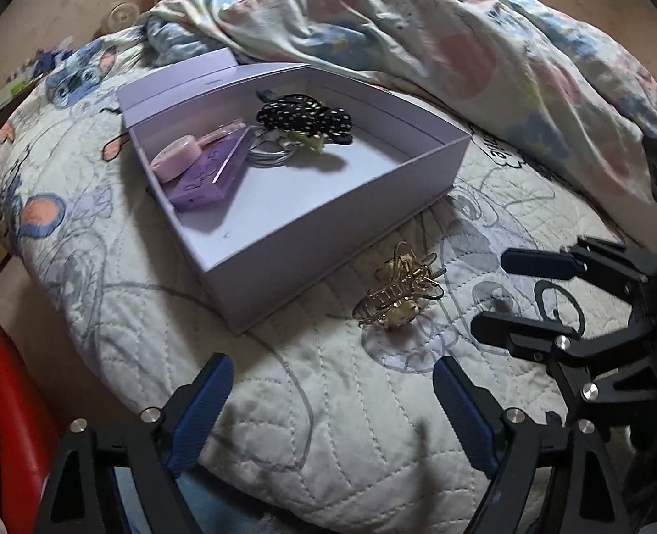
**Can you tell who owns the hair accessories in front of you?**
No, the photo can't show that.

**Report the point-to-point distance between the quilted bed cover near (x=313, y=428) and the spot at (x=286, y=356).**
~4 centimetres

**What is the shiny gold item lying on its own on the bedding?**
A claw-style hair clip.

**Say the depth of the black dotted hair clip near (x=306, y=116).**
~22 centimetres

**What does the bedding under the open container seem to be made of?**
Quilted fabric.

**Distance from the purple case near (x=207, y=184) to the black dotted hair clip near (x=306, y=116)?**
~11 centimetres

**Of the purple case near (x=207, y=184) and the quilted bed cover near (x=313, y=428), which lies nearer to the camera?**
The quilted bed cover

